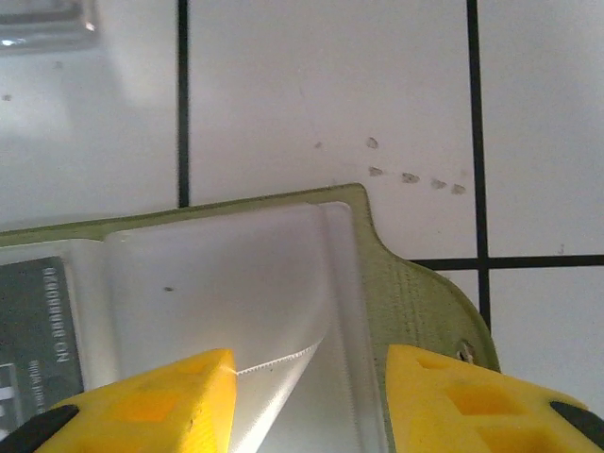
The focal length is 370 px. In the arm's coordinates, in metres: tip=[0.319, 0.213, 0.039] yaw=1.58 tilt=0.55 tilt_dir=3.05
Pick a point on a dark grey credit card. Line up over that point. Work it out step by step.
Dark grey credit card: at (38, 322)
Where the gripper would land: (304, 345)
Offset right in the image ≈ -0.077 m
Offset up in the image ≈ 0.011 m
Image right, in the arm's axes = (cos(yaw), sin(yaw)) = (cos(1.58), sin(1.58)) = (-0.009, 1.000)
Image up, in the arm's axes = (-sin(yaw), cos(yaw)) = (-1.000, -0.009)
Move = offset right · image right + offset up · image up = -0.077 · (-0.009, 1.000) + 0.011 · (-1.000, -0.009) = (-0.010, -0.077) m
Target = tip + move = (0.319, 0.213) + (-0.010, -0.077) = (0.309, 0.136) m
Distance to move = √((-0.010)² + (-0.077)²) = 0.078 m
Already lined up (within 0.02 m)? 0.078 ≥ 0.02, so no
